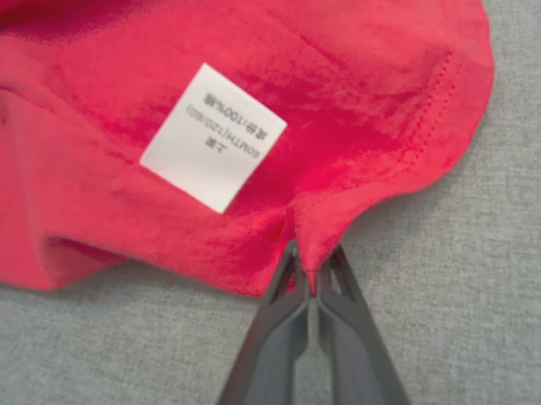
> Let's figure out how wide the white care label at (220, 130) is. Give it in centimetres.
2.6 cm.
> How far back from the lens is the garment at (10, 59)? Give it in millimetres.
108 mm.
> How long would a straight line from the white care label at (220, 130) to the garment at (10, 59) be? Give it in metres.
0.071 m.
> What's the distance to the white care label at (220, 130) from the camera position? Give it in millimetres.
98 mm.
